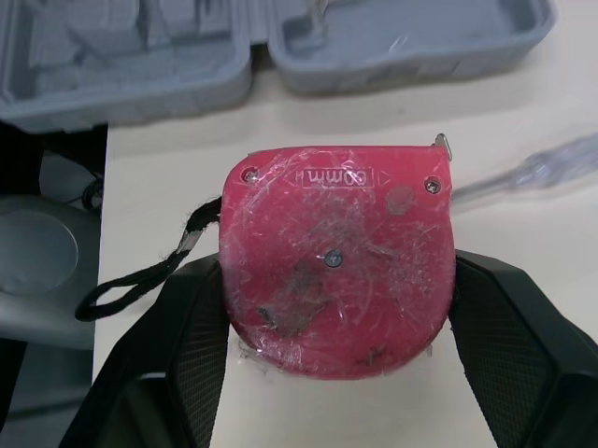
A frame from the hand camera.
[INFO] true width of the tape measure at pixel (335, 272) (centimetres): 5.5
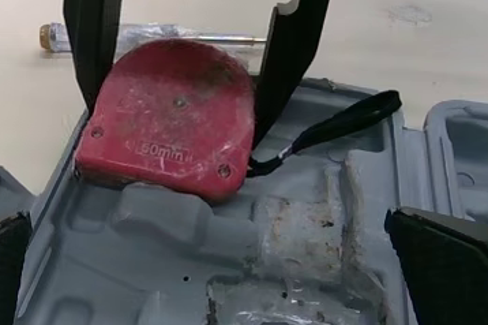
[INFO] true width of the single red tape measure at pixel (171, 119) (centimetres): 5.6
